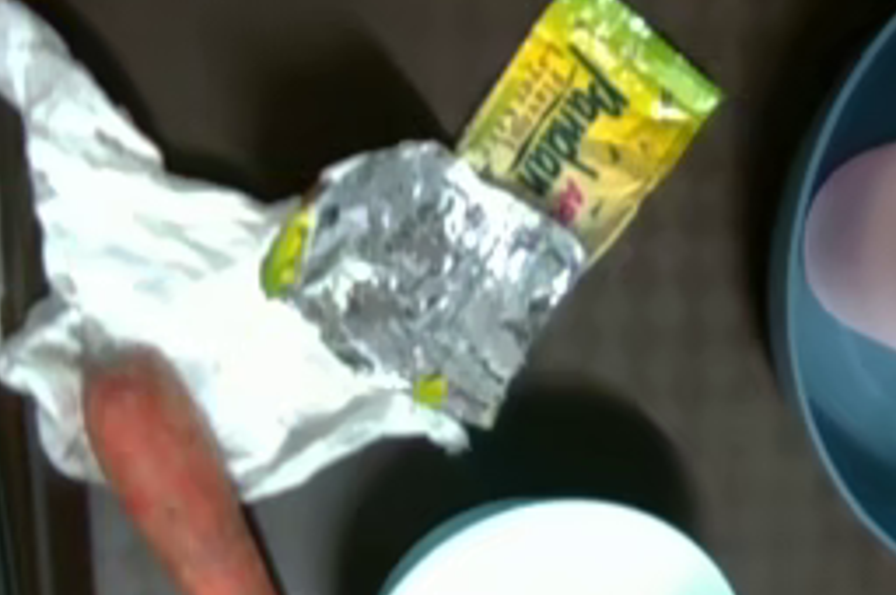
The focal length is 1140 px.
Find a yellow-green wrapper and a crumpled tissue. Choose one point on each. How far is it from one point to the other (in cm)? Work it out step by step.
Yellow-green wrapper: at (593, 96), depth ≈ 33.4 cm
Crumpled tissue: at (159, 295), depth ≈ 30.0 cm
Offset in the image plane ≈ 13.3 cm
Depth offset = 33.4 - 30.0 = 3.4 cm
Straight-line distance = √(offset in the image plane² + depth offset²) = √(13.3² + 3.4²) = 13.7 cm
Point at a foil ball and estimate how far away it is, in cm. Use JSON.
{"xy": [425, 271], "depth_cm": 30.6}
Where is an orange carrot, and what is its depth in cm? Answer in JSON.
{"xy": [194, 551], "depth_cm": 30.4}
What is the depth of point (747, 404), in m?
0.37
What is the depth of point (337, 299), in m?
0.28
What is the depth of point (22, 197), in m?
0.29
